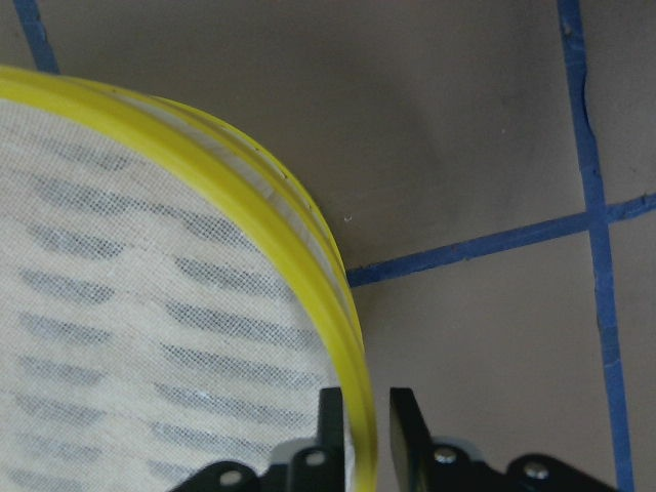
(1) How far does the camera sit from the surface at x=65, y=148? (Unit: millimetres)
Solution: I'd say 146 millimetres.
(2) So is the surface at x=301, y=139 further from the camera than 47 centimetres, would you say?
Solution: no
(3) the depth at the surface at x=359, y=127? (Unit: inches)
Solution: The surface at x=359, y=127 sits about 9.1 inches away.
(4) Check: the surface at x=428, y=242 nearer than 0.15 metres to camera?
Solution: no
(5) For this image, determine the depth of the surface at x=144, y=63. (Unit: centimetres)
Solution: Approximately 22.3 centimetres.
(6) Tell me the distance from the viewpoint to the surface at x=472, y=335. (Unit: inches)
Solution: Roughly 10.1 inches from the viewpoint.
